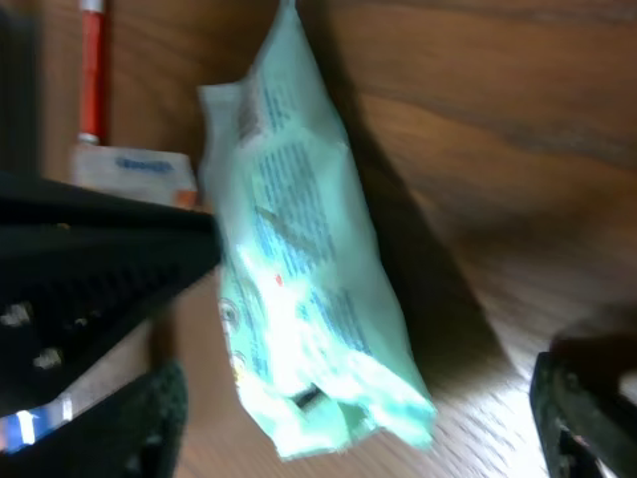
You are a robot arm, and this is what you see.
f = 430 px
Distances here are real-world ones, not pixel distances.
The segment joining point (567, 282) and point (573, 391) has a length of 0.023 metres.
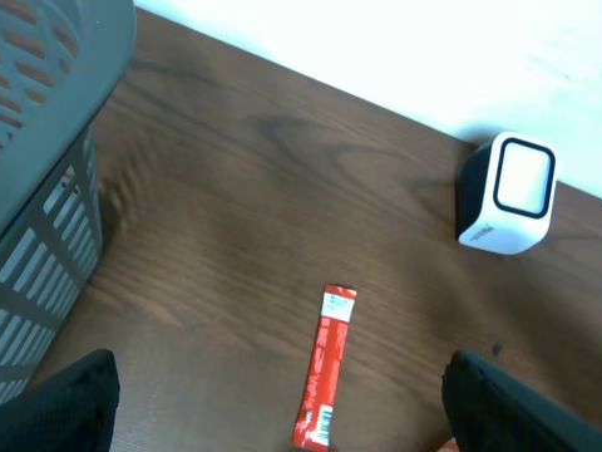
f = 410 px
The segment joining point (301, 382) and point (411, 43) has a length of 0.388 metres.
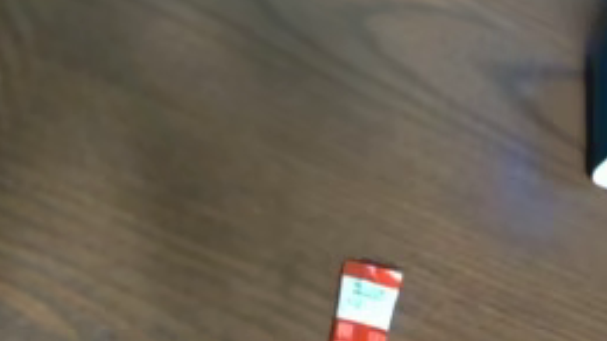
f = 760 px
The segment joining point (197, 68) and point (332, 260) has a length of 0.140 metres.
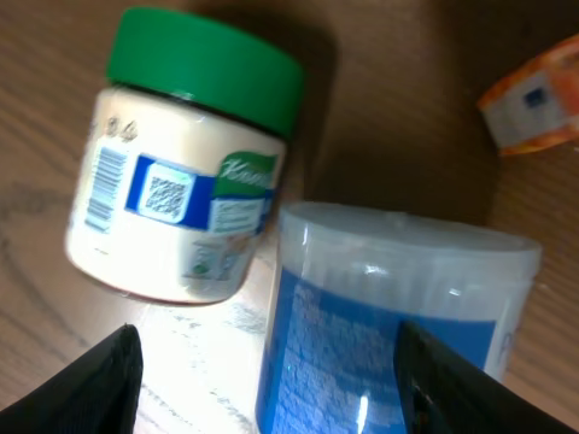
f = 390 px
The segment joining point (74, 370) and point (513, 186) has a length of 0.171 metres.
